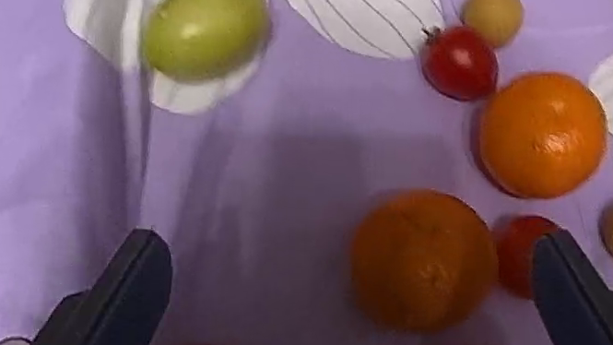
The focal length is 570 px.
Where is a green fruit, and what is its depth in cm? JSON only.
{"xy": [206, 30], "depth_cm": 18.5}
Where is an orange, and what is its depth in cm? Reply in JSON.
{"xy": [544, 130], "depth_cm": 18.0}
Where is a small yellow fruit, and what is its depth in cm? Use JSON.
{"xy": [493, 9], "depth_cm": 23.5}
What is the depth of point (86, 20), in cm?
17.2
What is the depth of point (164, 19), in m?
0.183
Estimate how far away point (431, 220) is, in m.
0.153
